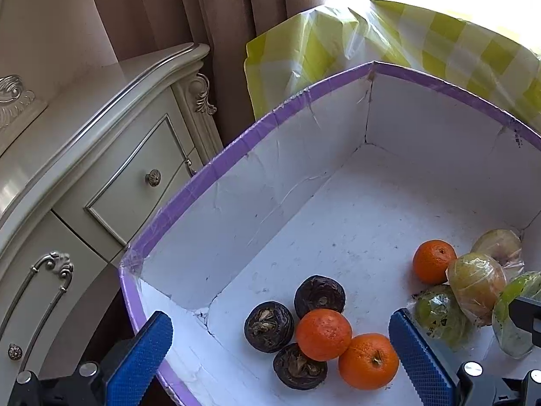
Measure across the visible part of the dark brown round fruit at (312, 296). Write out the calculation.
Actual size ≈ 4.0 cm
Opposite edges: (294, 299), (344, 291)
Size in the image = sqrt((344 - 294)^2 + (299 - 291)^2) = 51 px
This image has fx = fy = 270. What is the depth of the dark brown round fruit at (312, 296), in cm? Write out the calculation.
Depth = focal length * actual size / size in the image = 270 * 4.0 / 51 = 21.2 cm
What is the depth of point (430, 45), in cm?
34.1
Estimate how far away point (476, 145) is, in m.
0.217
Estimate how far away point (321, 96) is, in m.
0.210
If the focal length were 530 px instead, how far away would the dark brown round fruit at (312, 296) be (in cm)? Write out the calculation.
Depth = focal length * actual size / size in the image = 530 * 4.0 / 51 = 41.6 cm
